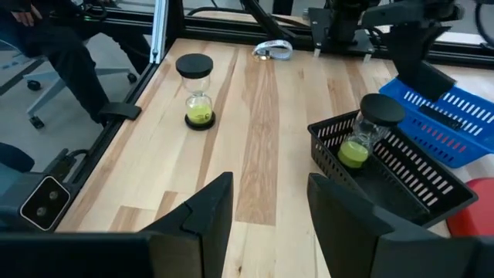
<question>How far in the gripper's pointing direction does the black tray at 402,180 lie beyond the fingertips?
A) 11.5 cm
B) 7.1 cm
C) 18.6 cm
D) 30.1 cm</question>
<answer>C)</answer>
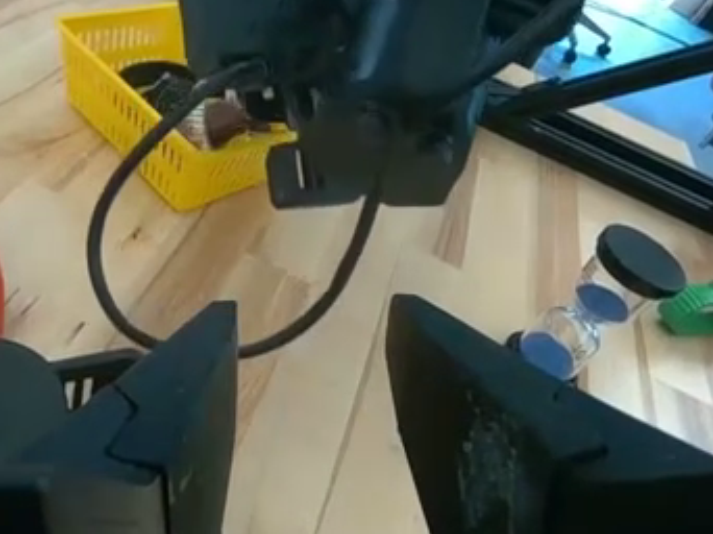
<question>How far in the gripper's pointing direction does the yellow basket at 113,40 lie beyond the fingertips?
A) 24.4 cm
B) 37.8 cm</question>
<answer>B)</answer>
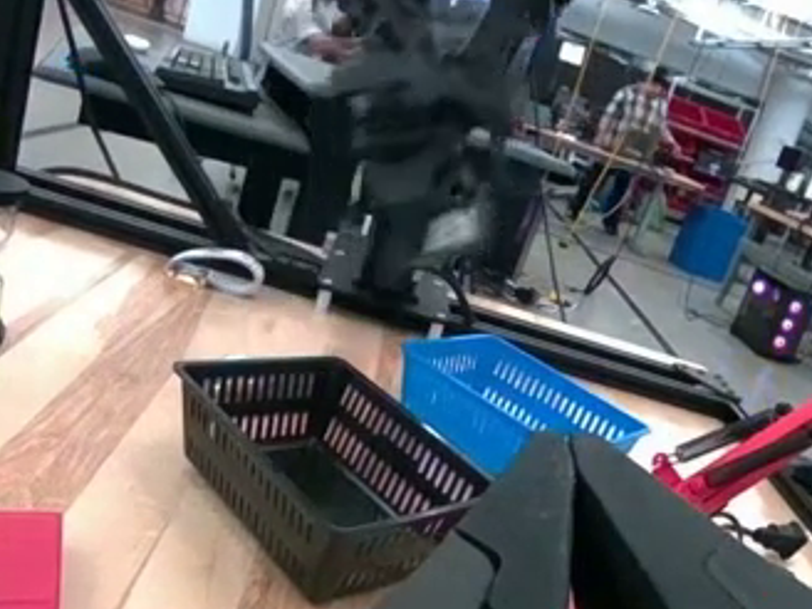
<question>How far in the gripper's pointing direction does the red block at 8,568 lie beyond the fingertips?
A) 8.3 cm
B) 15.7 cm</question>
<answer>B)</answer>
